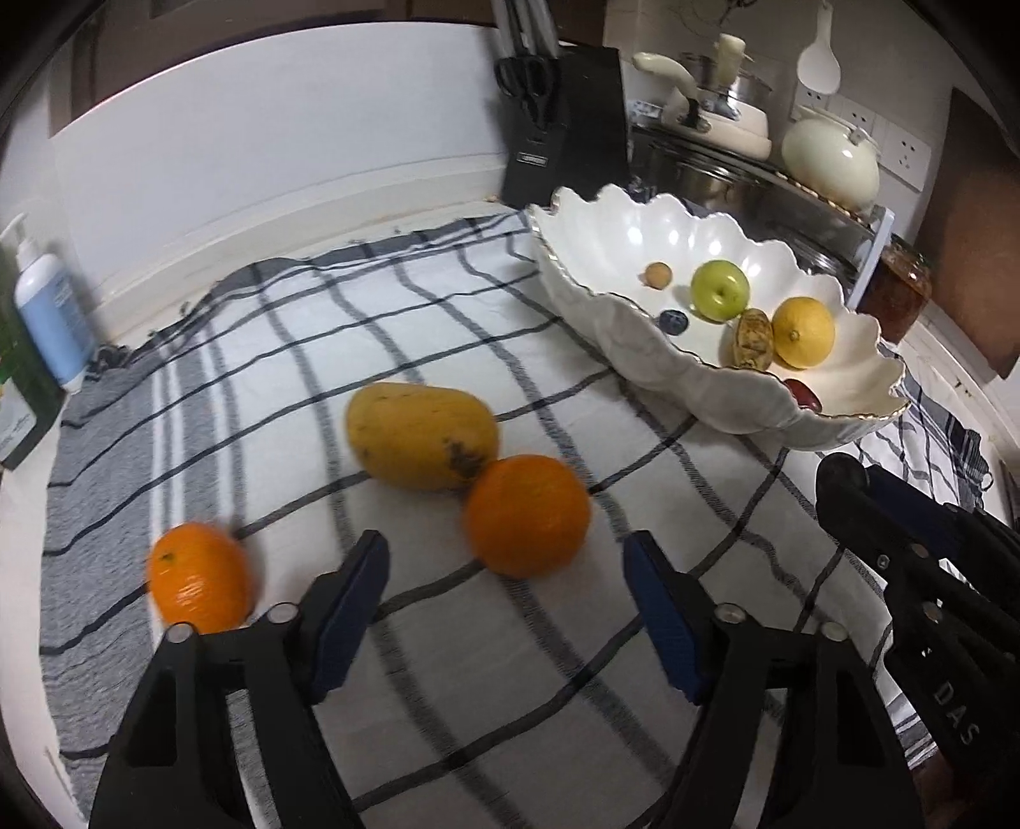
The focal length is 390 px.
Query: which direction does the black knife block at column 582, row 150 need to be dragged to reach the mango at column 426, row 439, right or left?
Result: left
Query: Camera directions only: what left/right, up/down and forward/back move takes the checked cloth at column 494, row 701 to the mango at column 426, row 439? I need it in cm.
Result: left by 2.5, up by 9.0, forward by 3.0
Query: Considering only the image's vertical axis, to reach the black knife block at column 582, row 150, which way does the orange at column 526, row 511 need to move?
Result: up
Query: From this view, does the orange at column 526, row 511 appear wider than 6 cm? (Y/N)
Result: N
